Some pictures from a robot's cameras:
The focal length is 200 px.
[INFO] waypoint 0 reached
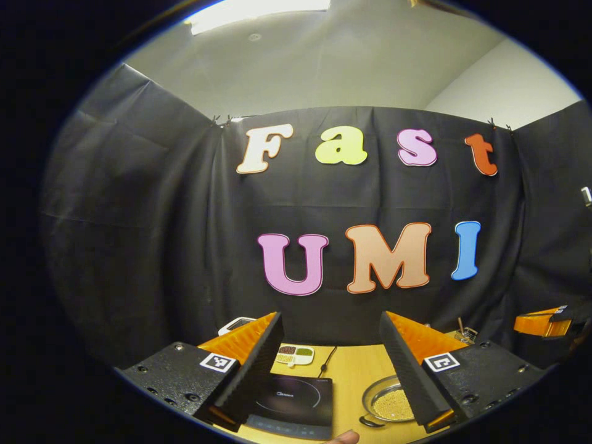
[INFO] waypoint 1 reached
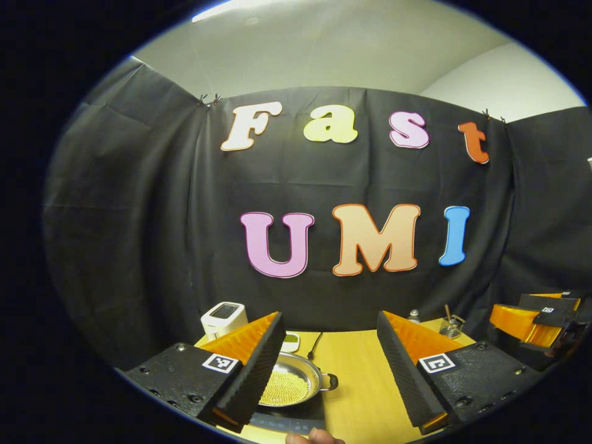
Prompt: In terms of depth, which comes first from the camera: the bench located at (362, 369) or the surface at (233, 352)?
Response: The surface at (233, 352).

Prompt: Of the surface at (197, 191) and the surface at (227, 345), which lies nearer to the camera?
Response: The surface at (227, 345).

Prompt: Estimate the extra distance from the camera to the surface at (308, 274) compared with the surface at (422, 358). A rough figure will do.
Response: About 68 centimeters.

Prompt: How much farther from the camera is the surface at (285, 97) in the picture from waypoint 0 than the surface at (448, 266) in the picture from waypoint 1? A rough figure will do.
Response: 131 centimeters.

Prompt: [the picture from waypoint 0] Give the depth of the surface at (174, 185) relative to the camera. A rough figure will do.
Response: About 75 centimeters.

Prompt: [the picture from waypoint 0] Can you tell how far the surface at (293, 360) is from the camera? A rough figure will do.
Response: About 60 centimeters.

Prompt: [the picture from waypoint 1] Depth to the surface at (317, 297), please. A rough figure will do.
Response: About 73 centimeters.

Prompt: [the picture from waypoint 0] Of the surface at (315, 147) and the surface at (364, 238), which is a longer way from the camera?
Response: The surface at (315, 147).

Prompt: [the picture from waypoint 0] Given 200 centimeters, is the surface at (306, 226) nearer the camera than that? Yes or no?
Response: Yes.

